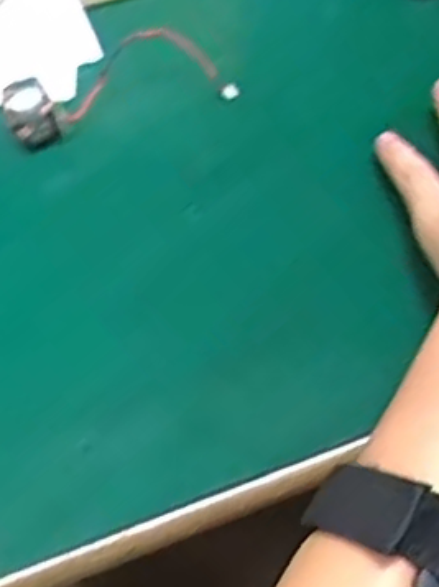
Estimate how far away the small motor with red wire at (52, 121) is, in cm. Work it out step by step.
Opposite edges: (2, 113), (210, 58)
Actual size ≈ 10.1 cm
Size in pixels = √((210 − 2)² + (113 − 58)²) = 215 px
Focal length ≈ 940 px
Depth = focal length × actual size ÷ size in pixels = 940 × 10.1 ÷ 215 = 44.2 cm
